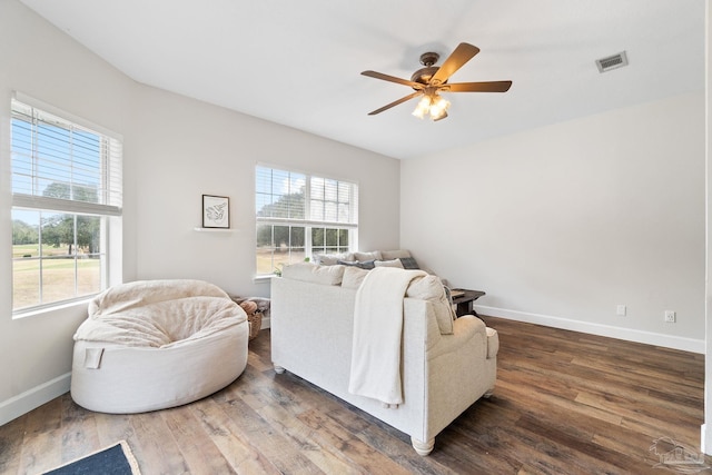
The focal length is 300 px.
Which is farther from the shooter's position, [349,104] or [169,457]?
[349,104]

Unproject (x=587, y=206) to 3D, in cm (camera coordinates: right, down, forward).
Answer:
(290, -39, 378)

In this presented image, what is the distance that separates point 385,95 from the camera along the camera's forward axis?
3.17m

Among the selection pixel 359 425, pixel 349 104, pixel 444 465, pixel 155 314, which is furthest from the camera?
pixel 349 104

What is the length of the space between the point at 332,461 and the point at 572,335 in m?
3.50

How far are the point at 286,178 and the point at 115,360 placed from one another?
2887 mm

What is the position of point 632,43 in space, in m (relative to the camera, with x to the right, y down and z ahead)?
(2.13, -1.49, 2.33)

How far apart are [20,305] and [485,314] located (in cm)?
508

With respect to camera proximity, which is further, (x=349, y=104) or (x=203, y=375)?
(x=349, y=104)

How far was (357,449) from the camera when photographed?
169 centimetres

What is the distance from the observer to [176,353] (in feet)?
6.89

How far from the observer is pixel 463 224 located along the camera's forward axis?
4930 millimetres

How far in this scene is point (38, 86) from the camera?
2.12 m

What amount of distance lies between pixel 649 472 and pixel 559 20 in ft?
9.03

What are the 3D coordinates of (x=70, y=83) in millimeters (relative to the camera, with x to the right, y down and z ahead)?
(-2212, -1190, 2344)

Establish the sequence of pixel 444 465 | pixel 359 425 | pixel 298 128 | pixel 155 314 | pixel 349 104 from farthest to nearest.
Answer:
pixel 298 128 > pixel 349 104 > pixel 155 314 > pixel 359 425 > pixel 444 465

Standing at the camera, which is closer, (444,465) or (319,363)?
(444,465)

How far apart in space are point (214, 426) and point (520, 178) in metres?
4.52

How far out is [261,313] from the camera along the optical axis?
3.64 metres

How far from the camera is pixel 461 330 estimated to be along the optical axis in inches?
75.0

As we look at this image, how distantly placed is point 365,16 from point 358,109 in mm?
1518

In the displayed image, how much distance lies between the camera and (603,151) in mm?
3643

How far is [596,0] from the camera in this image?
1.91 metres
